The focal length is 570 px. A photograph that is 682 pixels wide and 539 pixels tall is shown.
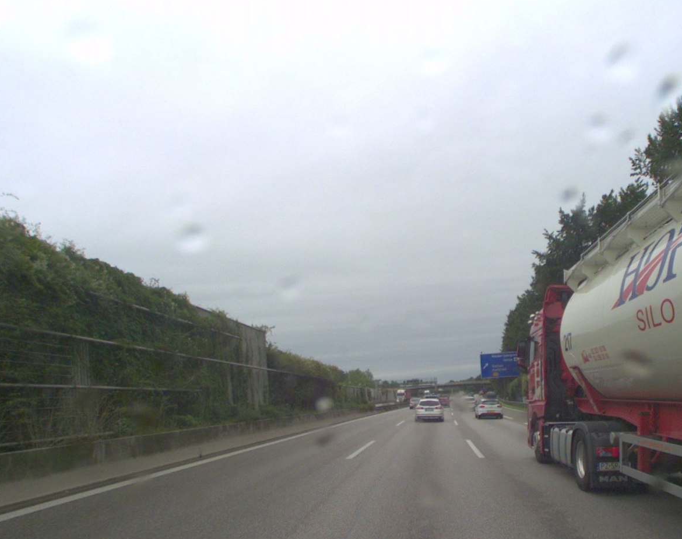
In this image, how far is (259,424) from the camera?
2079 cm

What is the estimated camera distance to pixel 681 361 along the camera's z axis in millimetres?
5346

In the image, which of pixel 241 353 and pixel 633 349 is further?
pixel 241 353

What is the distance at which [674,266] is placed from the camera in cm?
520

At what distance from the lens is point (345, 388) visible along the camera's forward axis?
45.7m

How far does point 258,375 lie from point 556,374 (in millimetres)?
16006

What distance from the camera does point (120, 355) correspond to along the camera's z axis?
13.8 m

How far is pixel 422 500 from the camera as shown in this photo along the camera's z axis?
774 centimetres

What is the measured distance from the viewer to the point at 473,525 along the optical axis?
19.8 ft

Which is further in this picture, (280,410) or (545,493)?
(280,410)

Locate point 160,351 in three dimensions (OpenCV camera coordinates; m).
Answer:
(-4.69, 2.22, 15.62)

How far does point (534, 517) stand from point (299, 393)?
949 inches

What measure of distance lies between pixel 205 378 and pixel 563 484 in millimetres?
12460

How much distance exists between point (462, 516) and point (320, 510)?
195cm

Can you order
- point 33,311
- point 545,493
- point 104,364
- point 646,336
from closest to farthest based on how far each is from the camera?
point 646,336 < point 545,493 < point 33,311 < point 104,364

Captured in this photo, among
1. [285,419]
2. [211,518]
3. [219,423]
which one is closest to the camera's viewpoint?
[211,518]

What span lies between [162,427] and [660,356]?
12094mm

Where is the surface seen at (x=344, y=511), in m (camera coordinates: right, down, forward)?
(0.04, 3.17, 7.17)

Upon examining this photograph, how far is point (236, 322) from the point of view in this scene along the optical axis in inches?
874

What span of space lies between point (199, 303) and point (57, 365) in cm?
874

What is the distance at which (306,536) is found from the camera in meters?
5.93

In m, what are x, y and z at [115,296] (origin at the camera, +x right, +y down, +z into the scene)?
(-5.08, 0.72, 14.00)

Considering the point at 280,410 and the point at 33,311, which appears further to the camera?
the point at 280,410
